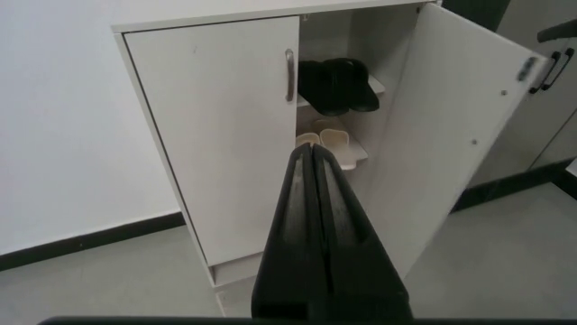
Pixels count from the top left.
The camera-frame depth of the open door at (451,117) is 54.5 cm.
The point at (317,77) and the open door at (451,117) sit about 28.0 cm from each other.
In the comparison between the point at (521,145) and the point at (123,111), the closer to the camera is the point at (123,111).
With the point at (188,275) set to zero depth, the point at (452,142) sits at -33.6 cm.
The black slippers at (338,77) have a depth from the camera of 64.4 cm.
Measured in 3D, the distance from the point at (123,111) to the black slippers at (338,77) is 51.0 cm.
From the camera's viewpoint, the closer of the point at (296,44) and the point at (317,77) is the point at (296,44).
